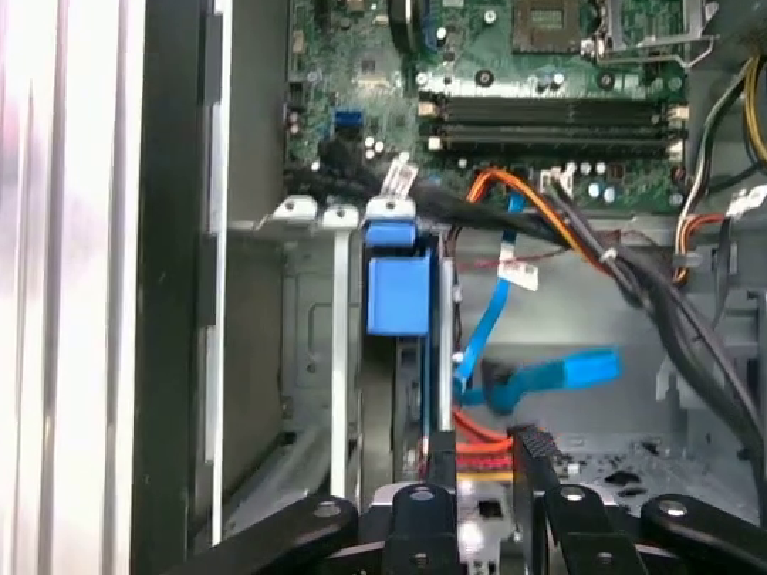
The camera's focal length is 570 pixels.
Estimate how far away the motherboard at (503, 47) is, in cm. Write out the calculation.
Real size ~ 24.1 cm
Edge pixels: (290, 39), (689, 54)
Apparent size = sqrt((689 - 290)**2 + (54 - 39)**2) = 399 px
Distance from the camera = focal length * real size / apparent size = 570 * 24.1 / 399 = 34.4 cm
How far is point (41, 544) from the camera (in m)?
0.351
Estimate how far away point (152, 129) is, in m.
0.184
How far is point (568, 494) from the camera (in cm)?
11.3
